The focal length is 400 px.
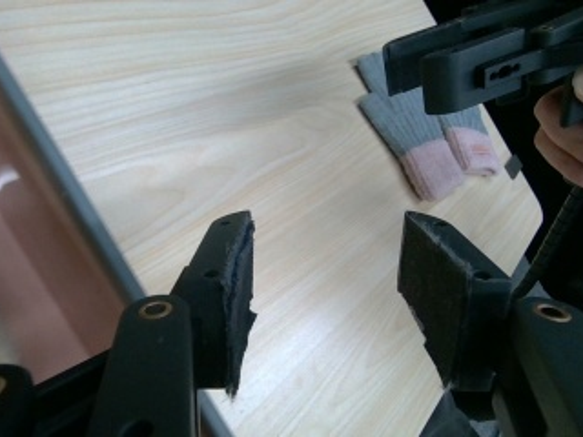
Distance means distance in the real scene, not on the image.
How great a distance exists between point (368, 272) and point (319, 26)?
23.5 centimetres

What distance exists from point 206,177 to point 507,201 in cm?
39.4

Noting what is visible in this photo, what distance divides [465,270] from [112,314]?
0.123 m

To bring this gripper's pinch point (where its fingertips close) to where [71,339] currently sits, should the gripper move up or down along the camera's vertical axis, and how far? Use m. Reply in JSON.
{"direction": "down", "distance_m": 0.049}

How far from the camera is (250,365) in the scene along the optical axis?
0.767ft

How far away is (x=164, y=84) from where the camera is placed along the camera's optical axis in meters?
0.259

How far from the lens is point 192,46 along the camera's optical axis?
28.2cm

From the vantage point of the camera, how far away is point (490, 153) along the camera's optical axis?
1.502ft

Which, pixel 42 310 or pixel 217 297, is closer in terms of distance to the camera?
pixel 217 297

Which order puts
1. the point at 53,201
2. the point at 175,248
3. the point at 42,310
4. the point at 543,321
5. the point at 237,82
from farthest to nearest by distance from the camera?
1. the point at 237,82
2. the point at 175,248
3. the point at 42,310
4. the point at 53,201
5. the point at 543,321

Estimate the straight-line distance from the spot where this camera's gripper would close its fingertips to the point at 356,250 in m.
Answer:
0.203

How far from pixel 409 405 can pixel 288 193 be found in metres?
0.181

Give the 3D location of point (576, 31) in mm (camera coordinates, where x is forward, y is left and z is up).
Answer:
(147, -107, 70)

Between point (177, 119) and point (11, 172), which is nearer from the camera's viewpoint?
point (11, 172)

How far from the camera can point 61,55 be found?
0.226 meters

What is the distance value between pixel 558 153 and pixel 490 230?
23.6cm

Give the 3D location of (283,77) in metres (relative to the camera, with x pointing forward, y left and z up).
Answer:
(0.325, 0.007, 0.116)

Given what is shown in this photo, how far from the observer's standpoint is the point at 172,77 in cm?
26.5

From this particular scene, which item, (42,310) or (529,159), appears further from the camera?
(529,159)

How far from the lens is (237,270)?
0.278 ft

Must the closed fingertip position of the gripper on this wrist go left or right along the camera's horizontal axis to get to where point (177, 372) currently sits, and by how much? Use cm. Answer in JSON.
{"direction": "left", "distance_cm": 2.6}

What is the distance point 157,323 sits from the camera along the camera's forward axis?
2.51 inches

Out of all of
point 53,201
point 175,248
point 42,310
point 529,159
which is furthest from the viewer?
point 529,159

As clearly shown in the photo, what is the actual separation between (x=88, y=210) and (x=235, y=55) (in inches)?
8.59

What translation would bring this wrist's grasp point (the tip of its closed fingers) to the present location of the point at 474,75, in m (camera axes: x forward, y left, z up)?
(0.039, -0.061, 0.063)

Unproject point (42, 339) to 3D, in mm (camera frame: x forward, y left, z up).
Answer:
(179, 113, -55)

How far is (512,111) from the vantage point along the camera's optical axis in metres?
0.551
